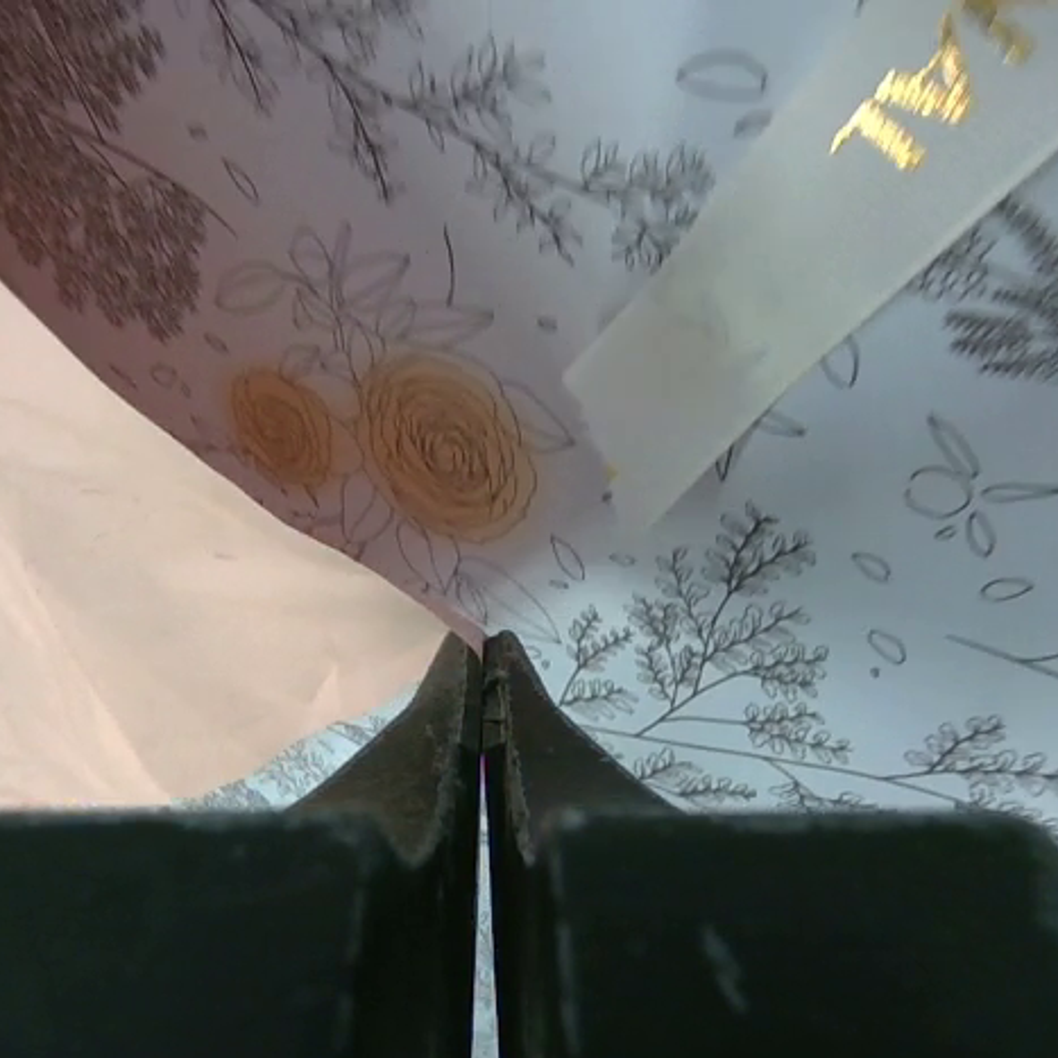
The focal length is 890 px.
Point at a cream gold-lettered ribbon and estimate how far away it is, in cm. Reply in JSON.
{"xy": [939, 100], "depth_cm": 10.0}
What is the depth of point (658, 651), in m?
0.167
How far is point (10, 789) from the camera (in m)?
0.415
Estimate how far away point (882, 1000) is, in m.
0.029
